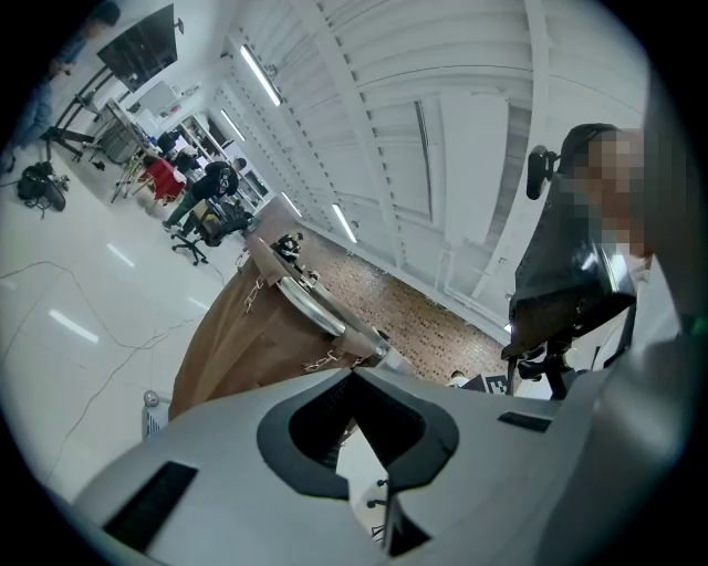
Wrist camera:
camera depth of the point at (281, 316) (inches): 11
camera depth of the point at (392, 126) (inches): 56
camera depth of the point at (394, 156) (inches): 69
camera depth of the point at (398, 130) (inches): 56
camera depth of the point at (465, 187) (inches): 52
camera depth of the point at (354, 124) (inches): 63
